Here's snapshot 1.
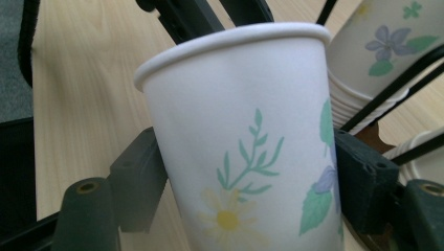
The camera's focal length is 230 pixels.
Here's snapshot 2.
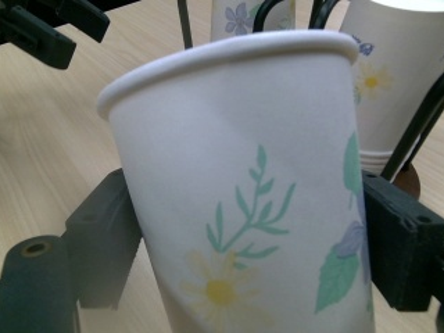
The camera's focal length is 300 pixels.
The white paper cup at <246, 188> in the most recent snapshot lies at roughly 5.8cm from the camera.
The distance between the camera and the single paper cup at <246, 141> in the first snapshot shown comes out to 5.9cm.
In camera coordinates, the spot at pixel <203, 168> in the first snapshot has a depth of 6.3cm.
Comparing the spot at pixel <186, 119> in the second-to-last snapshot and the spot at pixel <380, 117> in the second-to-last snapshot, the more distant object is the spot at pixel <380, 117> in the second-to-last snapshot.
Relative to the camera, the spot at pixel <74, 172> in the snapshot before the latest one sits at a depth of 18.0cm.
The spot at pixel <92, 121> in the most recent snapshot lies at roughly 30.4cm from the camera.
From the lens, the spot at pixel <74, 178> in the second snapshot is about 25.3cm away.
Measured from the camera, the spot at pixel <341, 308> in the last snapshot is 6.7cm away.
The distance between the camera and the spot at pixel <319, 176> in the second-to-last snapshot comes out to 6.5cm.
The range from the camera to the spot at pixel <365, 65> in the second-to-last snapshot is 15.2cm.
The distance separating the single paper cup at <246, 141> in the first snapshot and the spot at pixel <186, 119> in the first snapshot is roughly 1.7cm.
